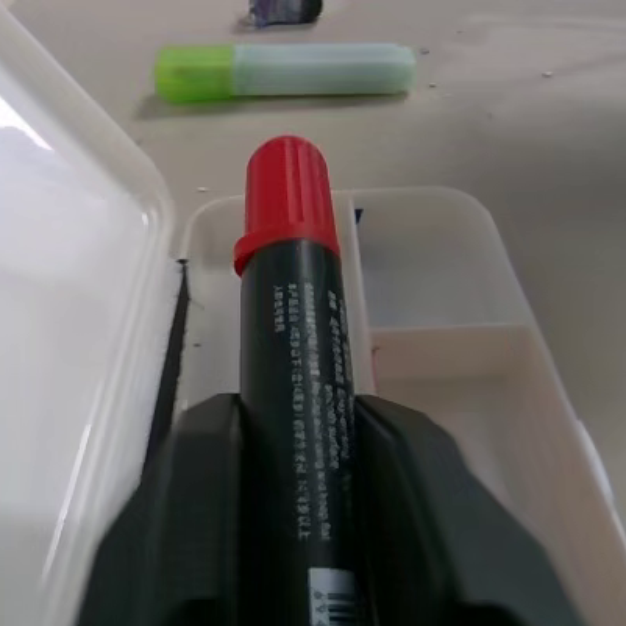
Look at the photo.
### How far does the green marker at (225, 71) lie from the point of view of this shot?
0.251 meters

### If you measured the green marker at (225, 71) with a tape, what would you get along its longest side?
0.107 meters

